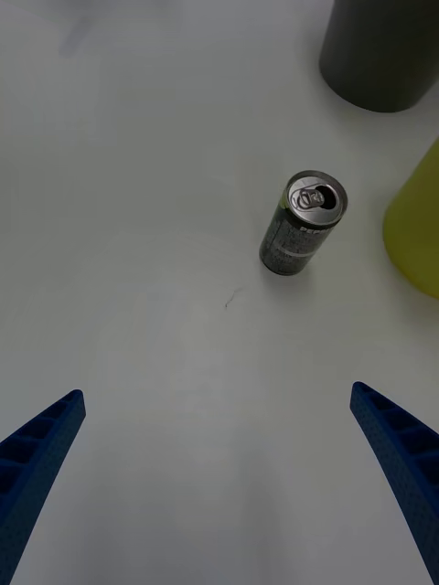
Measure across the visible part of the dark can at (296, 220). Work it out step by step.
True size ≈ 4.8 cm
Opposite edges: (275, 210), (327, 236)
Size in pixels = √((327 - 275)² + (236 - 210)²) = 58 px
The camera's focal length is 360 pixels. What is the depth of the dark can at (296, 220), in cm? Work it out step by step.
Depth = focal length · true size / size in pixels = 360 · 4.8 / 58 = 29.8 cm
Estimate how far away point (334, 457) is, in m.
0.313
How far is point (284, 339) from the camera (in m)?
0.346
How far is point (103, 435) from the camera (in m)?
0.295
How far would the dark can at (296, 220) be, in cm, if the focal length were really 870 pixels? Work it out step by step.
Depth = focal length · true size / size in pixels = 870 · 4.8 / 58 = 72.0 cm
